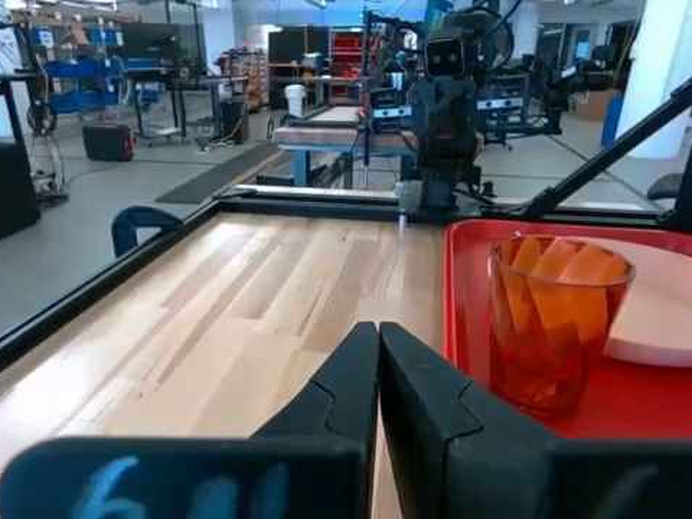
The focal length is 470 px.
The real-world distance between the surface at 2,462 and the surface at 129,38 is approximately 5438 millimetres.
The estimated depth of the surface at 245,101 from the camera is 5276 millimetres.
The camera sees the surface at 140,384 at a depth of 374 millimetres.
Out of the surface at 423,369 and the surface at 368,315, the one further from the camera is the surface at 368,315.
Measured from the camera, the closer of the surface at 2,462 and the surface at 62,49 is the surface at 2,462.
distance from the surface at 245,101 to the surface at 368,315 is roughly 5267 millimetres
